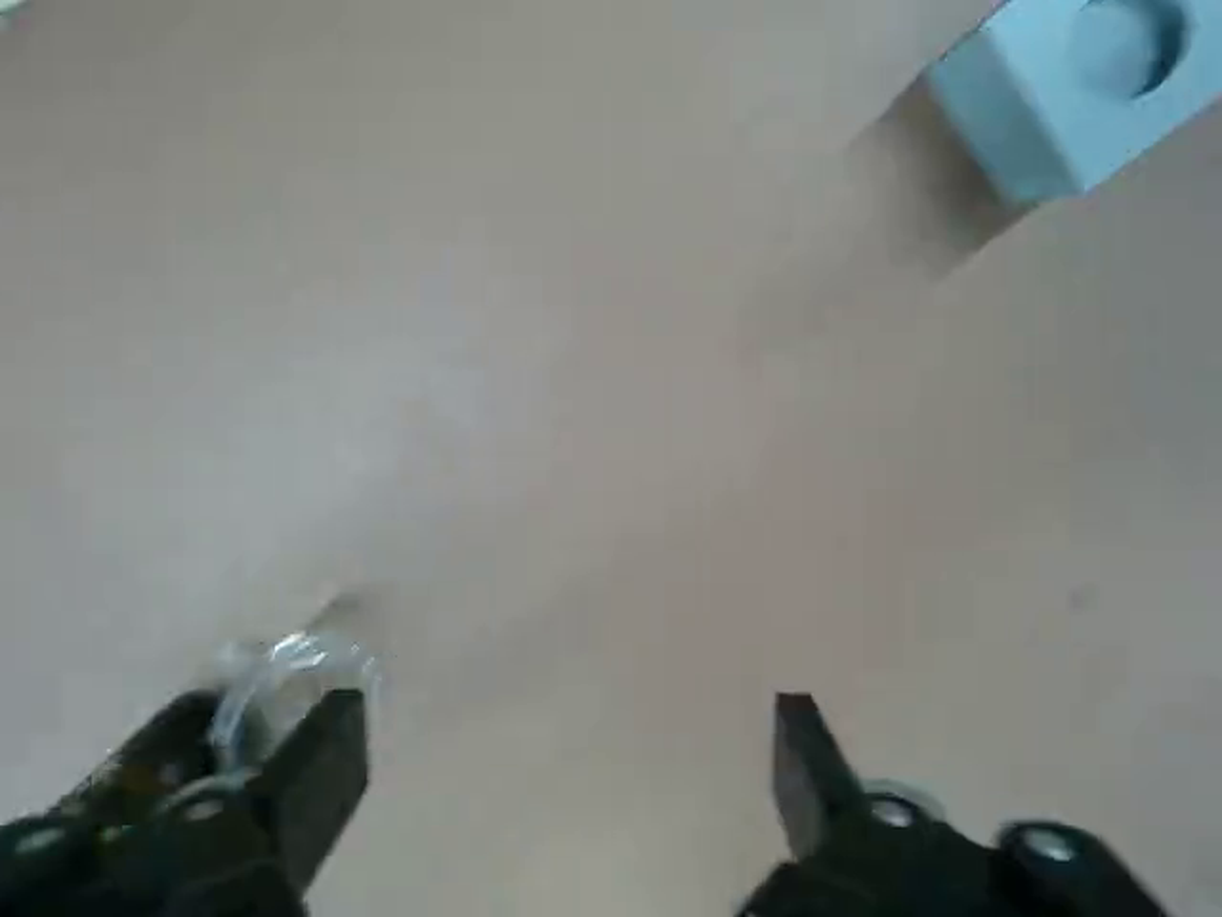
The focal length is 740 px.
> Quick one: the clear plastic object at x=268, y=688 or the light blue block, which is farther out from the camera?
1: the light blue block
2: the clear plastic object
2
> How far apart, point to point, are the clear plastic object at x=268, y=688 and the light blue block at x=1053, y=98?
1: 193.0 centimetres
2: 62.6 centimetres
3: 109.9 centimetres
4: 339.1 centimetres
2
